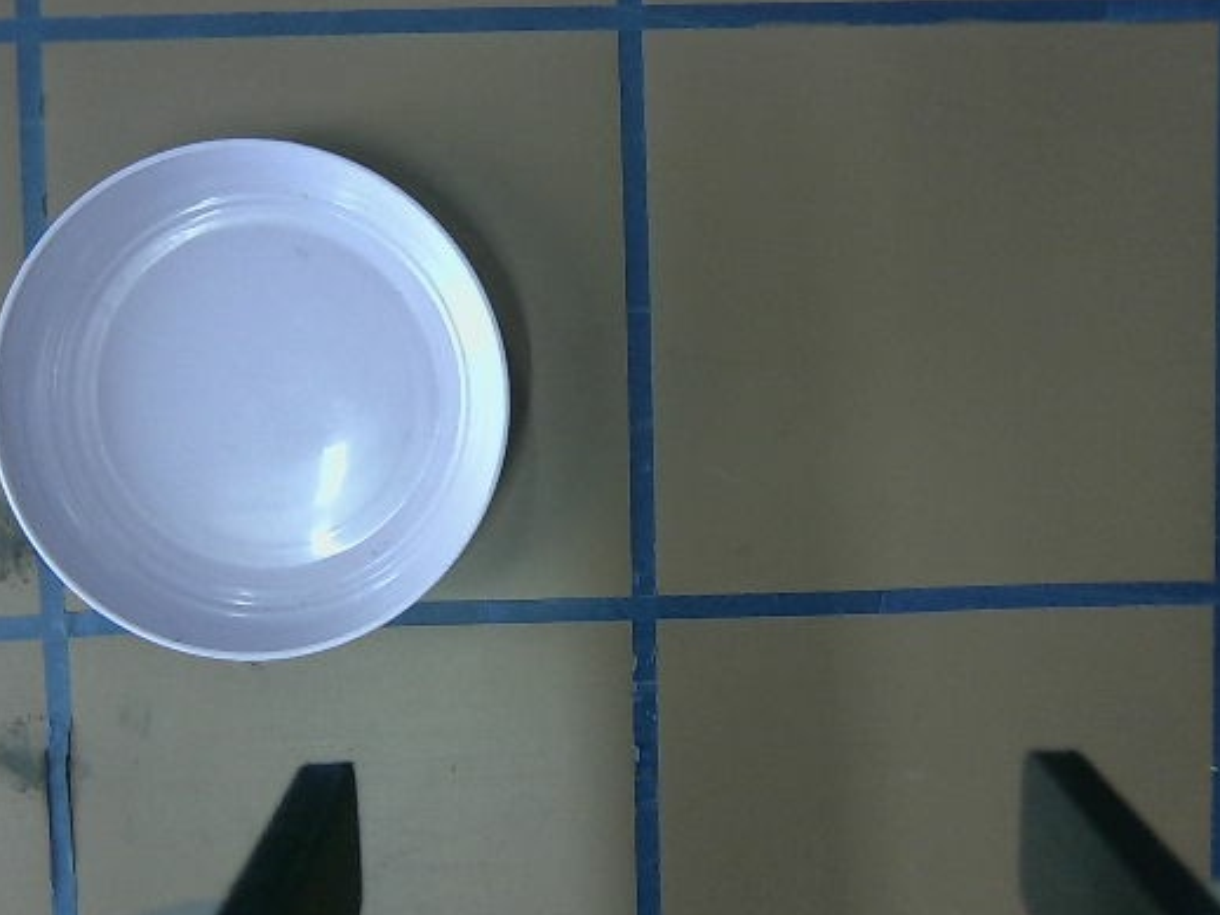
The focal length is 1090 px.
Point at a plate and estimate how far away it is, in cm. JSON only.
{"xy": [247, 393], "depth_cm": 43.9}
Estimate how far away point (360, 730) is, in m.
0.446
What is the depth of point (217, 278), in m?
0.435
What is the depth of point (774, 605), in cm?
44.7
